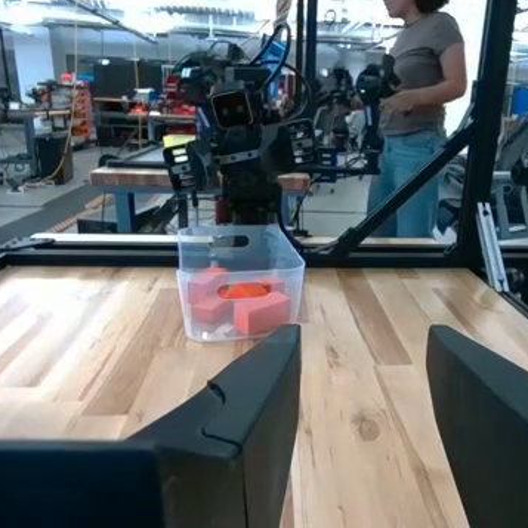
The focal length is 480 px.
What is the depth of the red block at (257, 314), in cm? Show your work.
Actual size ≈ 6.1 cm
Endpoints: (235, 320), (288, 308)
Apparent size = √((288 − 235)² + (320 − 308)²) = 54 px
Distance from the camera = focal length × actual size / apparent size = 480 × 6.1 / 54 = 54.2 cm
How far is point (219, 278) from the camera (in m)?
0.52
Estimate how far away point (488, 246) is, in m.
0.75
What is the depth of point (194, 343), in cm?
51.5
